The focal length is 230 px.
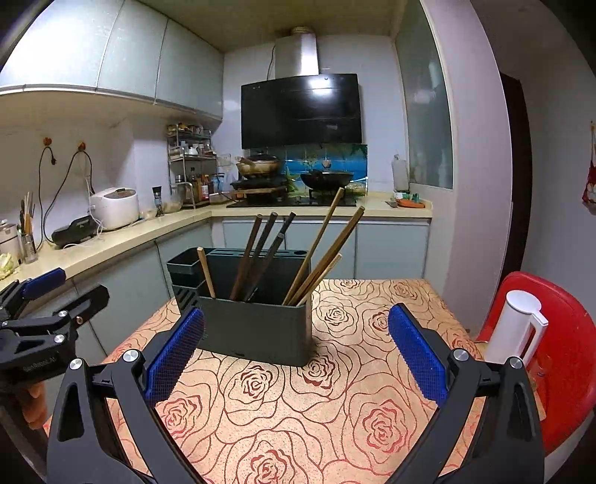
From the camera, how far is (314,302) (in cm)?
49.9

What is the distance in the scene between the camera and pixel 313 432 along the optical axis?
201 mm

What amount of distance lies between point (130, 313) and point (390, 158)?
1.76 meters

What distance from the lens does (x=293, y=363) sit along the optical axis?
31.3cm

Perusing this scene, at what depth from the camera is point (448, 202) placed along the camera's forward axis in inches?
31.13

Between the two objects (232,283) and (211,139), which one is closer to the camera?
(232,283)

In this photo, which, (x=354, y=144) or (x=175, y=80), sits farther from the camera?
(x=354, y=144)

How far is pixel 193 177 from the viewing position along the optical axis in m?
1.44

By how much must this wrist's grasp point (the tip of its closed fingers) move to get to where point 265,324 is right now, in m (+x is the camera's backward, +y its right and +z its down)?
(-0.168, -0.042, 0.073)

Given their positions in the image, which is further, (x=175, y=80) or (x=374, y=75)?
(x=374, y=75)

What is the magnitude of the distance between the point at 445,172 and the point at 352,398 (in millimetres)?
963

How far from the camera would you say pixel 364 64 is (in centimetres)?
126.7

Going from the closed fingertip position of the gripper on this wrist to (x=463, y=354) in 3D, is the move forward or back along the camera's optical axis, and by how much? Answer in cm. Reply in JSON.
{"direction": "back", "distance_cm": 6.8}

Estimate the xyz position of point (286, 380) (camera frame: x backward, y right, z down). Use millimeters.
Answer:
(-287, -14, 196)

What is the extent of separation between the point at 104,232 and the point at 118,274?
0.44 metres

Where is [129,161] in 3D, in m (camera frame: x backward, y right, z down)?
(-1.036, -0.997, -0.495)

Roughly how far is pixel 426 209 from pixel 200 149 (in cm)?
152.8

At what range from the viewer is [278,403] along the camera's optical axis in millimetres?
248

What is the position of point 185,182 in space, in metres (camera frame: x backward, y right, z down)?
(-1.321, -0.714, -0.400)

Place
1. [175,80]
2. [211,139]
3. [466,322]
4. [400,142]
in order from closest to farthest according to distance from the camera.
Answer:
[466,322]
[175,80]
[400,142]
[211,139]

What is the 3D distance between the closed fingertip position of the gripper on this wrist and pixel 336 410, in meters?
0.21

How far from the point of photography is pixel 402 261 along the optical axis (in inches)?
43.32

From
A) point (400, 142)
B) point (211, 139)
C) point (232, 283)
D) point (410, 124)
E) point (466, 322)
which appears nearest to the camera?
point (232, 283)

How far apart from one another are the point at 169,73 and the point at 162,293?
126.7 cm

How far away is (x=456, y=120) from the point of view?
0.61 metres

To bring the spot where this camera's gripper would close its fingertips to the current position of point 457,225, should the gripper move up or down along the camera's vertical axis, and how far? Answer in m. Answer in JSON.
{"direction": "up", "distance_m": 0.108}

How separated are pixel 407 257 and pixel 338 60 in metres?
1.49
